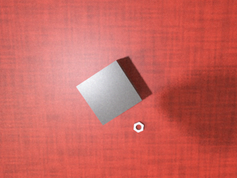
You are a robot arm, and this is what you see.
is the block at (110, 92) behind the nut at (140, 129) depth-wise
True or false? false
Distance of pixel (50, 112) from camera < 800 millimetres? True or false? true
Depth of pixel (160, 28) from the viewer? 36.5 centimetres
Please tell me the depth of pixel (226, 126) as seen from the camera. 37.8 centimetres
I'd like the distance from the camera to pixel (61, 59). 37.5 centimetres
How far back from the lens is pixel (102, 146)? 38.8 centimetres
